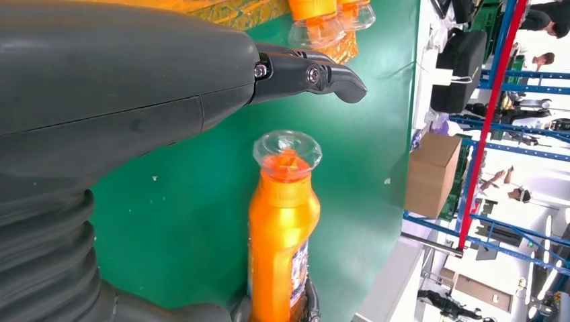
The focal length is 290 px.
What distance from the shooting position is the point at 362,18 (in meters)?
0.341

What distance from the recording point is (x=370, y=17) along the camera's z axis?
0.343 metres
